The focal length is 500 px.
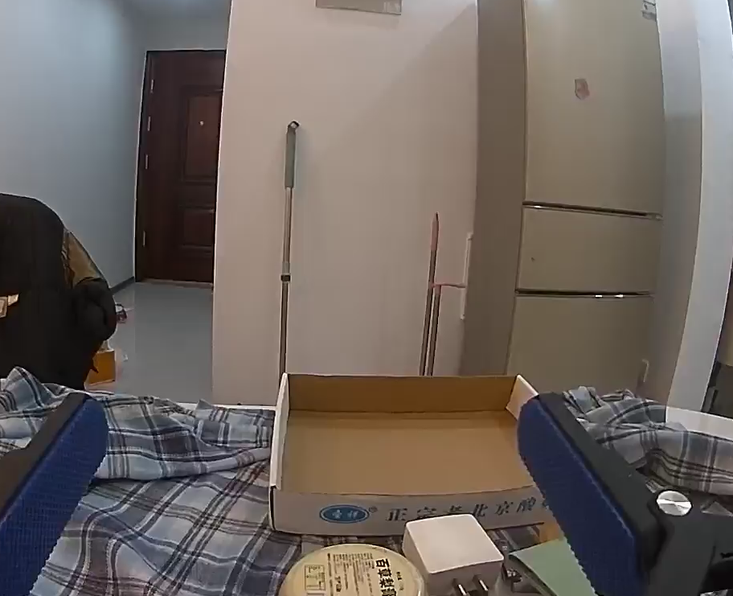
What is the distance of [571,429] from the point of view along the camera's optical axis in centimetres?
9.2

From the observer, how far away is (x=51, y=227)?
1.254 metres

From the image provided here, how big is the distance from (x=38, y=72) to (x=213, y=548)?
2923 mm

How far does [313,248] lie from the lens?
1768mm

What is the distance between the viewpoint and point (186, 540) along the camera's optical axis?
0.280 m

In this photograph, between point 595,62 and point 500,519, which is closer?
point 500,519

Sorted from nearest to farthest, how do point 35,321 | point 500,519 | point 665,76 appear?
point 500,519 < point 35,321 < point 665,76

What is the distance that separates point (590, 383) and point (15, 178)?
2816 millimetres

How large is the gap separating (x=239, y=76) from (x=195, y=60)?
2.845 metres

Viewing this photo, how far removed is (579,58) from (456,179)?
2.195ft

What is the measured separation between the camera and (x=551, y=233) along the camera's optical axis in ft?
4.449

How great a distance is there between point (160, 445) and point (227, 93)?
1.556 metres

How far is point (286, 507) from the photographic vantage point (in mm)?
297

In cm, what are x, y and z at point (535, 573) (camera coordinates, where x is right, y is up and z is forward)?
(9.6, -15.2, 23.1)

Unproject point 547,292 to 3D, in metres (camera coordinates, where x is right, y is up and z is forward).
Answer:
(0.536, 0.009, 1.393)

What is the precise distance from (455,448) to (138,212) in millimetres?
4382

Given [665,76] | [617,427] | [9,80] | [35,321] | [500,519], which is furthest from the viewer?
[9,80]

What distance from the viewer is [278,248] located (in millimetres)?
1754

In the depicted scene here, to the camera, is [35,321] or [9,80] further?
[9,80]

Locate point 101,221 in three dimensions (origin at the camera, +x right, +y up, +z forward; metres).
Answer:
(-2.049, 0.568, 3.411)

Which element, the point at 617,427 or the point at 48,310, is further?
the point at 48,310

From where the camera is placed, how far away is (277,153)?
5.550ft

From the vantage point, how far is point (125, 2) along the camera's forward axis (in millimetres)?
3165
